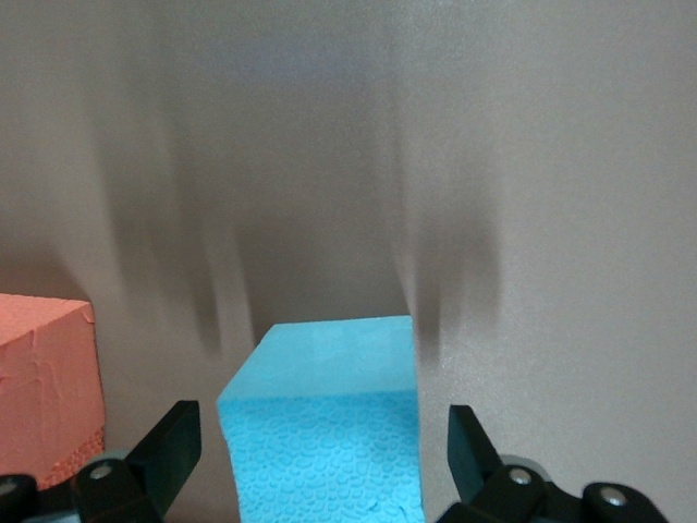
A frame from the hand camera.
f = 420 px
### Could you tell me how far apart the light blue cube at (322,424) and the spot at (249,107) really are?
Approx. 11.8 centimetres.

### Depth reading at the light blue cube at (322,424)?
Approx. 11.9 centimetres.

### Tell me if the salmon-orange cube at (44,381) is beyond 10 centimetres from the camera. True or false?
True.

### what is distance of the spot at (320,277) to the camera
Approx. 17.4 centimetres.

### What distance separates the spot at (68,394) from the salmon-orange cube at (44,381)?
Approx. 1.6 centimetres.

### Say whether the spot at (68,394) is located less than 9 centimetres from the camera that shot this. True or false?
False.

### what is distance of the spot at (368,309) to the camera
Approx. 17.6 centimetres.

